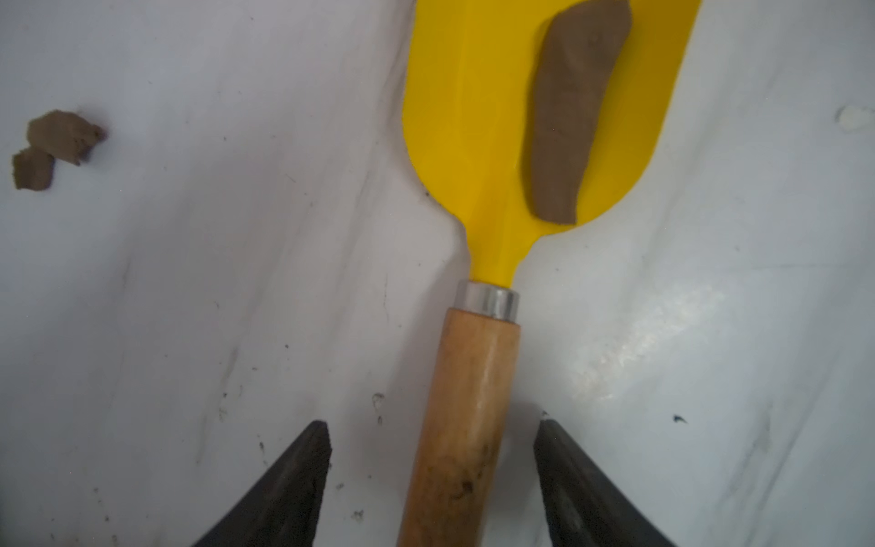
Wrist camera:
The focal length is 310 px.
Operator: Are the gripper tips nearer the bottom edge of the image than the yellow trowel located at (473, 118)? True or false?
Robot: True
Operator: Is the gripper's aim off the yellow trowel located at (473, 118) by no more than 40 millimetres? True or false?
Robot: False
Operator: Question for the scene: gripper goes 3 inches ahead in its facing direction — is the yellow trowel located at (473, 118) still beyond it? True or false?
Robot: False
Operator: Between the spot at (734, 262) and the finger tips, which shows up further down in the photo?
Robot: The finger tips
